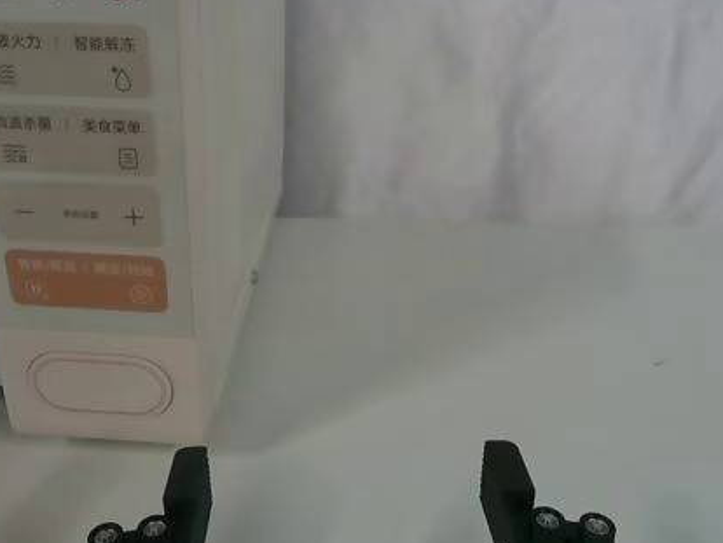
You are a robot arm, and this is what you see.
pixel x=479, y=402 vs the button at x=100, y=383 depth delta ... 7.7 centimeters.
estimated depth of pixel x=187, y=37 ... 20.6 centimeters.
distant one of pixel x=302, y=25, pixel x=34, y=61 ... Pixel x=302, y=25.
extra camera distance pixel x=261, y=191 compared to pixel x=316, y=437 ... 8.9 centimeters.
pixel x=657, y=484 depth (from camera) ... 30.1 centimeters.
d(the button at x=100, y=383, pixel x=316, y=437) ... 9.9 centimeters.
